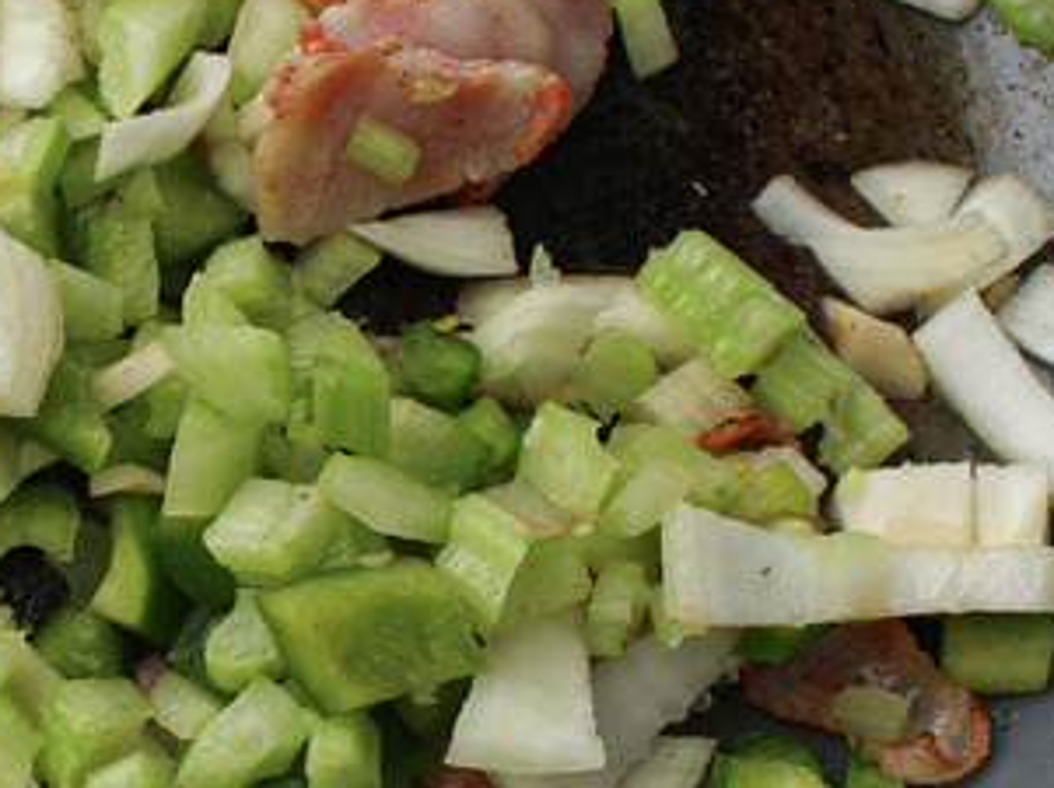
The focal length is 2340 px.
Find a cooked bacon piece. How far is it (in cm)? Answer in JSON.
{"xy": [404, 103], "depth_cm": 27.9}
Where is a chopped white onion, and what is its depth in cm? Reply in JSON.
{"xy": [842, 576], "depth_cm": 26.2}
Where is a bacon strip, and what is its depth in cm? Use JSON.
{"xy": [411, 50], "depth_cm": 27.8}
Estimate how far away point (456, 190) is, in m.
0.30
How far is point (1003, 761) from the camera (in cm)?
27.1
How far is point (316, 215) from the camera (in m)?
0.29
